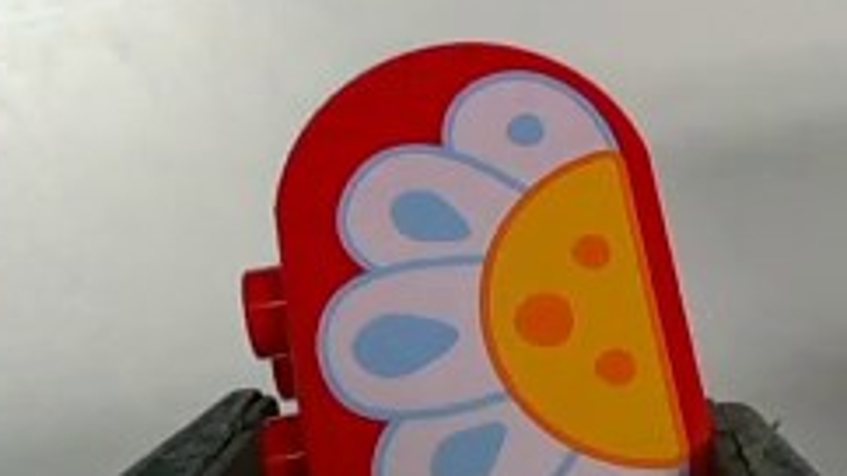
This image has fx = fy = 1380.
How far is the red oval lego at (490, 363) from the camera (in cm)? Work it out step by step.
Real span: about 3.8 cm
Edges: (299, 383), (689, 343)
Span in pixels = sqrt((689 - 299)^2 + (383 - 343)^2) = 392 px
Distance = focal length * real span / span in pixels = 1380 * 3.8 / 392 = 13.4 cm
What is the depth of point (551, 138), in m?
0.141
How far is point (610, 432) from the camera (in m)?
0.131
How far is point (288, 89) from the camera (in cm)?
34.9
